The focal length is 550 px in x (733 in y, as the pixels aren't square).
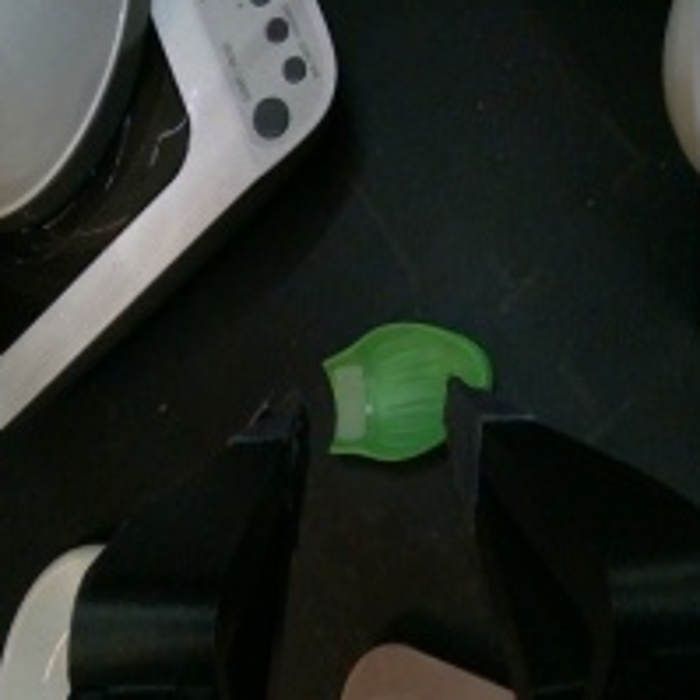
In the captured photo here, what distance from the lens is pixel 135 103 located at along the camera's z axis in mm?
207

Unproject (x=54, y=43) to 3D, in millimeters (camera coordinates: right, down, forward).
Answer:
(-97, -75, 179)

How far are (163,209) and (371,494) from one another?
0.342 feet

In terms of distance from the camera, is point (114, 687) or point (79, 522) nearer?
point (114, 687)

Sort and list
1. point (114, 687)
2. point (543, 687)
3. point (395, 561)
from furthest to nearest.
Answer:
1. point (395, 561)
2. point (543, 687)
3. point (114, 687)

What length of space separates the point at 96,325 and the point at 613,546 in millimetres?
177

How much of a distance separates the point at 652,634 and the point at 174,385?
0.602ft

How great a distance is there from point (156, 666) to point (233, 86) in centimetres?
16.0

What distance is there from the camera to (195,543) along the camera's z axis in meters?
0.081

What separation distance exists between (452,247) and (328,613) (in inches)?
4.03

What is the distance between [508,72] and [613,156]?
0.042 metres

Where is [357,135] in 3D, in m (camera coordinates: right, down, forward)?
(0.003, -0.061, 0.209)

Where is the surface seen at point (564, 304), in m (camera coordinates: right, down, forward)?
(0.069, -0.011, 0.177)

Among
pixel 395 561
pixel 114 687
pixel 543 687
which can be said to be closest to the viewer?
pixel 114 687

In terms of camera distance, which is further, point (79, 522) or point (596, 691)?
point (79, 522)

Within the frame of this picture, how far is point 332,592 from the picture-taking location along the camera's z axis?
0.187 m

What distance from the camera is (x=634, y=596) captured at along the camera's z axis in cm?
7.1

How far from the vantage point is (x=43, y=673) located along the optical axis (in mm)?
202

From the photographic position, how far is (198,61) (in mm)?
198

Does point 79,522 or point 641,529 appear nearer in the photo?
point 641,529

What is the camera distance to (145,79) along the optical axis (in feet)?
0.678

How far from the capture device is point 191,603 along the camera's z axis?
0.071 m

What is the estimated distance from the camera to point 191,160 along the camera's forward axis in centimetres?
19.3
